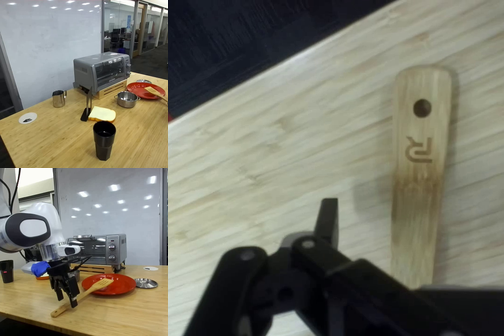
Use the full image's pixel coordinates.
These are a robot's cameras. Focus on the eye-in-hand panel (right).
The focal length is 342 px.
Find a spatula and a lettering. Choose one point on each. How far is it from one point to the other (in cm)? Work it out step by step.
Spatula: at (418, 186), depth ≈ 15.8 cm
Lettering: at (420, 150), depth ≈ 15.3 cm
Offset across the image ≈ 1.6 cm
Depth offset = 15.8 - 15.3 = 0.5 cm
Total distance = √(offset across the image² + depth offset²) = √(1.6² + 0.5²) = 1.7 cm
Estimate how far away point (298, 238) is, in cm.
11.7
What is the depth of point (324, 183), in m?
0.183
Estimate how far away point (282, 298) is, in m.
0.113
